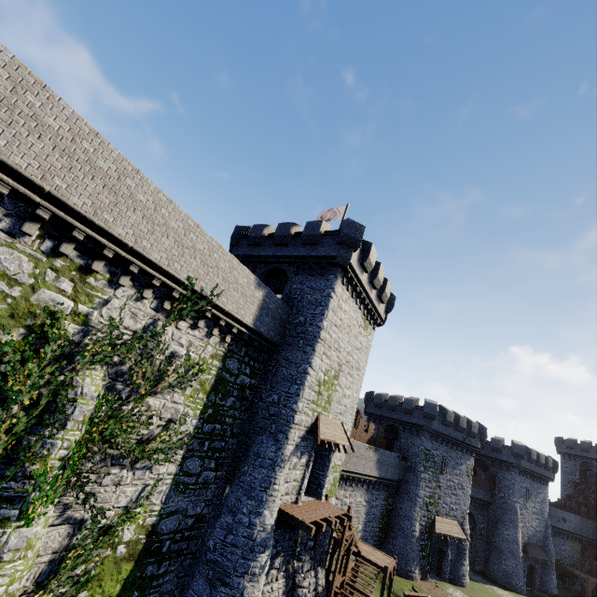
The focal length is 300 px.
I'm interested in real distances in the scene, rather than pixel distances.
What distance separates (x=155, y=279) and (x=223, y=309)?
3694mm

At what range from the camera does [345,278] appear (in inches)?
786

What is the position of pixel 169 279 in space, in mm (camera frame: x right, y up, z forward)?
(-5238, 775, 12102)

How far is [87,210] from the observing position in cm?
939

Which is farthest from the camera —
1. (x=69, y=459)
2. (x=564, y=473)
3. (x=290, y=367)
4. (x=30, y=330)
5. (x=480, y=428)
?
(x=564, y=473)

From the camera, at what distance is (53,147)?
8.56 meters

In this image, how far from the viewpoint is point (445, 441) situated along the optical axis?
3569 cm

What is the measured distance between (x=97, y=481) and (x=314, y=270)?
1527 centimetres

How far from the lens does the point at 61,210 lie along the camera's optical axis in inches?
352

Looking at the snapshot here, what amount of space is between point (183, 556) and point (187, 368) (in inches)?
370

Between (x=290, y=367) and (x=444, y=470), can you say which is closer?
(x=290, y=367)

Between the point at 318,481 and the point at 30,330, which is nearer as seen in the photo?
the point at 30,330

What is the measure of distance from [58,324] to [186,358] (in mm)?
4952

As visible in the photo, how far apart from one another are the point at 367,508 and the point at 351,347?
19.1 m

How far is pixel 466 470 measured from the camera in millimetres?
36844

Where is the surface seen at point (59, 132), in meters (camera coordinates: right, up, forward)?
(-6.93, 4.79, 8.64)

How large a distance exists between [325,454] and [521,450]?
38.4 metres

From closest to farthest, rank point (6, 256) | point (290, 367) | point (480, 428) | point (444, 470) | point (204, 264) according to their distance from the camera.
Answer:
1. point (6, 256)
2. point (204, 264)
3. point (290, 367)
4. point (444, 470)
5. point (480, 428)

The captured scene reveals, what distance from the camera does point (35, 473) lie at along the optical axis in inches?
326

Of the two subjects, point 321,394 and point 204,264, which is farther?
point 321,394

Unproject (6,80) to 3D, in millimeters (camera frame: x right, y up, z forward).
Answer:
(-7481, 5590, 7660)

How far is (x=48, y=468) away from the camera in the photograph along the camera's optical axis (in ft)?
28.7

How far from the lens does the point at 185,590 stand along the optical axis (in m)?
13.9
